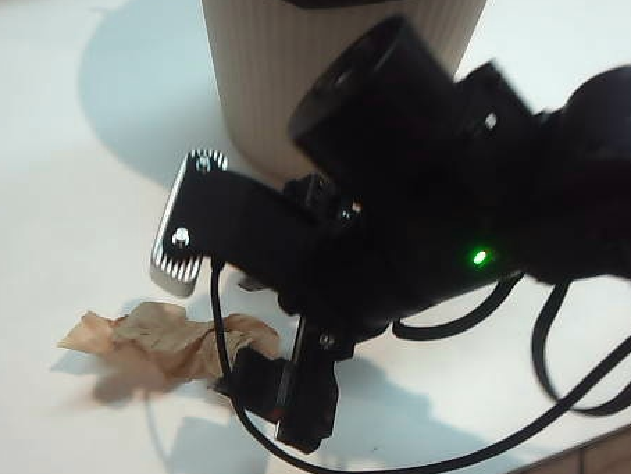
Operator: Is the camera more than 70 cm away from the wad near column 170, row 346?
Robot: no
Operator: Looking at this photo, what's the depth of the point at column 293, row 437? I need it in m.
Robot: around 0.290 m
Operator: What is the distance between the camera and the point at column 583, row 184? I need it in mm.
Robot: around 206 mm
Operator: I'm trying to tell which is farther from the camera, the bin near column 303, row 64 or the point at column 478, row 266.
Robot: the bin near column 303, row 64
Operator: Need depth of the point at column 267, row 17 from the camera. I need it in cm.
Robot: around 39.3 cm
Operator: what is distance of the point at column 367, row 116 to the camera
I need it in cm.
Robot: around 22.4 cm
